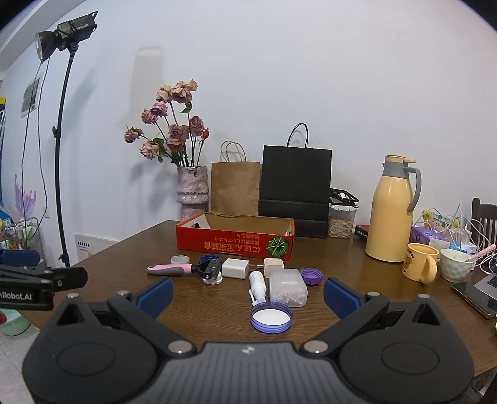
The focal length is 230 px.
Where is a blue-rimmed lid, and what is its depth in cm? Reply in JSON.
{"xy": [270, 317], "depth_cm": 34.7}
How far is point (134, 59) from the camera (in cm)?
87.8
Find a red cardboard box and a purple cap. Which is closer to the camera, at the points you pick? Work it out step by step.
Red cardboard box: pixel (245, 236), depth ~ 59.9 cm
Purple cap: pixel (313, 277), depth ~ 46.5 cm
Depths: 46.5 < 59.9
Answer: purple cap
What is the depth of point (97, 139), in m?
1.015
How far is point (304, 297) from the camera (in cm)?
38.1
